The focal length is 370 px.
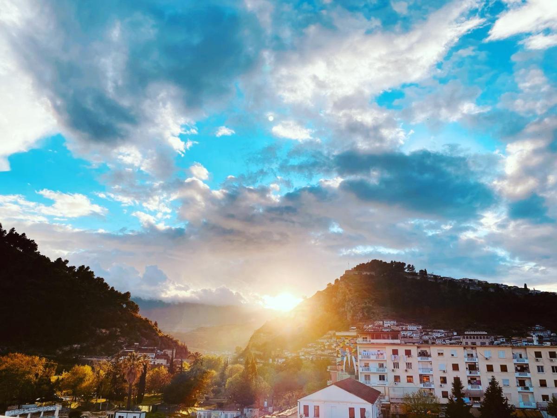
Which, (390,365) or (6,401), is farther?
(390,365)

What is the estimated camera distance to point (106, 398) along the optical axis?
241ft

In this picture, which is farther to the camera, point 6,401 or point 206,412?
point 206,412

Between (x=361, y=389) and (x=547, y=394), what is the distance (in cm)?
3325

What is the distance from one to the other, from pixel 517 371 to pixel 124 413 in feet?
205

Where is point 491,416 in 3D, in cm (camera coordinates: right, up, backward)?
(2499, -2433, -4328)

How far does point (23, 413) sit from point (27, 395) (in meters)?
4.70

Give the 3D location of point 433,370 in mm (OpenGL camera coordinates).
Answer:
(26738, -27861, -63812)

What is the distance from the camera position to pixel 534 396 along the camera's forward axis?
60.0 metres

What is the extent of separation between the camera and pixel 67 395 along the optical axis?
6912 centimetres

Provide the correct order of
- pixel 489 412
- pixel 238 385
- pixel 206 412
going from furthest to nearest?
pixel 238 385, pixel 206 412, pixel 489 412

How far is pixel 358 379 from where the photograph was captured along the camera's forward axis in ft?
233

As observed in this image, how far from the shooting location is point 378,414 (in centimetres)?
5156

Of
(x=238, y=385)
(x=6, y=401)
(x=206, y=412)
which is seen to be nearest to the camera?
(x=6, y=401)

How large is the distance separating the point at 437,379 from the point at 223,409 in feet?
132

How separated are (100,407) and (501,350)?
2838 inches

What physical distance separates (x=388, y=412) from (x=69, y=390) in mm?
55563

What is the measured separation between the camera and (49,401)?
6178 cm

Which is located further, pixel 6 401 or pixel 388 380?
pixel 388 380

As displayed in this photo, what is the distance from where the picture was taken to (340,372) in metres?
77.7

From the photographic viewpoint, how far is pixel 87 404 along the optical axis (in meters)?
68.4

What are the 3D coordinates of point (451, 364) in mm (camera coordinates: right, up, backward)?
(29887, -26846, -63688)

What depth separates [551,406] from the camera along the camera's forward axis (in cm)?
4991
